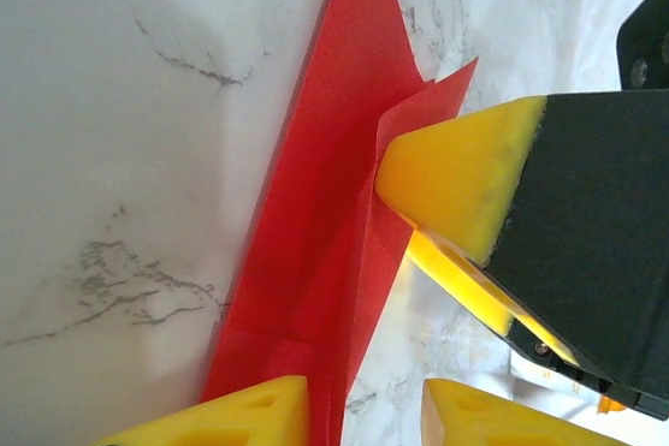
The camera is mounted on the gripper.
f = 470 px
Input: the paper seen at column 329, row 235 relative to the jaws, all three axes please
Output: 10 mm to the left, 19 mm up, 37 mm forward
